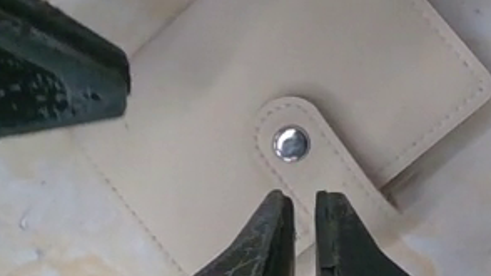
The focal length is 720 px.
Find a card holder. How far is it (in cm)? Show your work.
Location: (308, 76)
Edges: (190, 6), (387, 229)
Size in the image = √((387 - 190)² + (229 - 6)²) = 298 px
True size ≈ 8.9 cm
Distance from the camera = focal length × true size / size in the image = 720 × 8.9 / 298 = 21.5 cm
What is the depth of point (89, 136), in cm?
22.8
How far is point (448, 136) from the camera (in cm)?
20.8
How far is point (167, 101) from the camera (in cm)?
22.3
